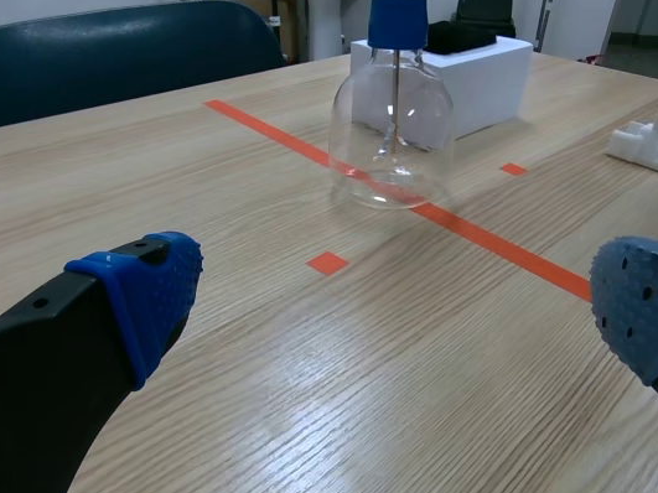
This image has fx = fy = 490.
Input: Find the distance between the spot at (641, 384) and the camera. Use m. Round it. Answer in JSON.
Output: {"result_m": 0.23}
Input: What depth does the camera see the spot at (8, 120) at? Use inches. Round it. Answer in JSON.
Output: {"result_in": 21}
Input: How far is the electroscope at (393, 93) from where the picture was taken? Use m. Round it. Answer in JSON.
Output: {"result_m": 0.33}
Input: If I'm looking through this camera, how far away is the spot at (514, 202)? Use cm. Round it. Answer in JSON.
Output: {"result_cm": 38}
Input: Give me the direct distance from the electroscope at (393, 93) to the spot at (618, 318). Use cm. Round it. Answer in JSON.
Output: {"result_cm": 26}
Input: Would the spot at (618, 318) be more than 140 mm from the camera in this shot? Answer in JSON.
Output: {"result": false}
